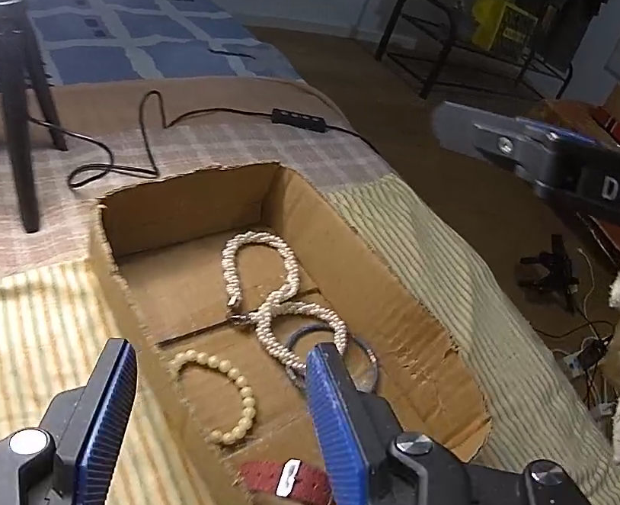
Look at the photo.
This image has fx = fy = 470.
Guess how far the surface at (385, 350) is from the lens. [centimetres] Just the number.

34.3

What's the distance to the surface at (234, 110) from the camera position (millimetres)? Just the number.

540

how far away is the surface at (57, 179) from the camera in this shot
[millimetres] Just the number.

365

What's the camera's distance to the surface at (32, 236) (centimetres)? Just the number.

31.5

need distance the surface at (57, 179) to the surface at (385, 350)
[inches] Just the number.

12.2

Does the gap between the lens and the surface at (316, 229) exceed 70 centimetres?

no

